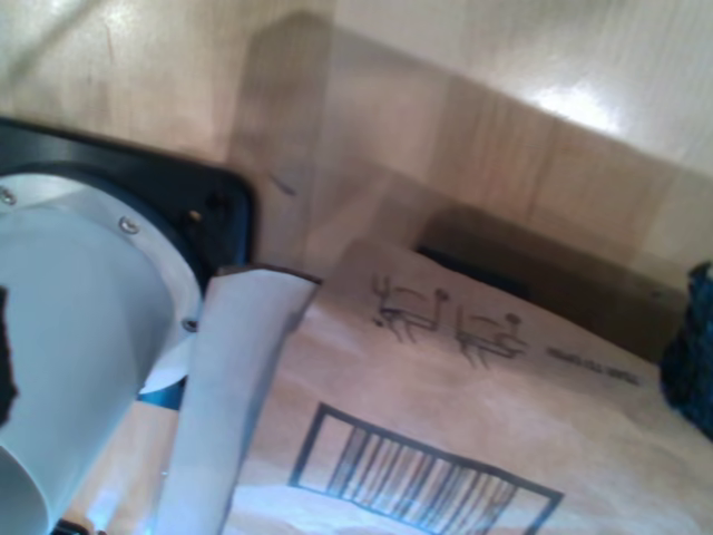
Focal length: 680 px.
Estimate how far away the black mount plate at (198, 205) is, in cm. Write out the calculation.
True size ≈ 10.6 cm
Edges: (22, 123), (249, 248)
Apparent size = √((249 − 22)² + (248 − 123)²) = 259 px
Distance from the camera = focal length × true size / apparent size = 680 × 10.6 / 259 = 27.8 cm
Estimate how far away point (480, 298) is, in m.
0.199
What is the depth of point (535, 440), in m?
0.191
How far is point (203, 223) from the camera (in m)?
0.289
